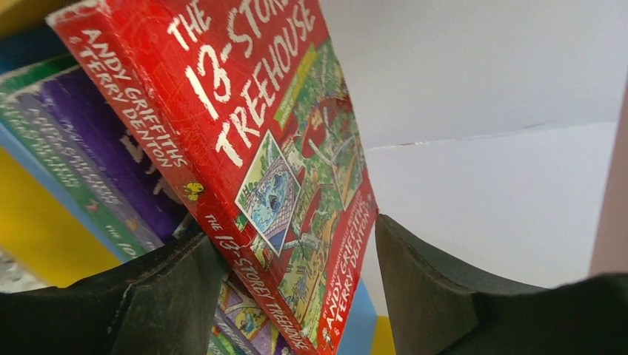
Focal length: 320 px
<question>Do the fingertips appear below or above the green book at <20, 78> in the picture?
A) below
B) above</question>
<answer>A) below</answer>
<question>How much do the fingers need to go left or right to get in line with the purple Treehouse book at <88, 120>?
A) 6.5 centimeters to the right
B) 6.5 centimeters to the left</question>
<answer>B) 6.5 centimeters to the left</answer>
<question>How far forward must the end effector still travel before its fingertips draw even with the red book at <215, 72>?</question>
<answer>1.6 centimeters</answer>
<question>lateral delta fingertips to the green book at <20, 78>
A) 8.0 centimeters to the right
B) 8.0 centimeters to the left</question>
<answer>B) 8.0 centimeters to the left</answer>
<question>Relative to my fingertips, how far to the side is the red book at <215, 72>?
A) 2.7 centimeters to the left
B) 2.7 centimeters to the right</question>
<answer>A) 2.7 centimeters to the left</answer>
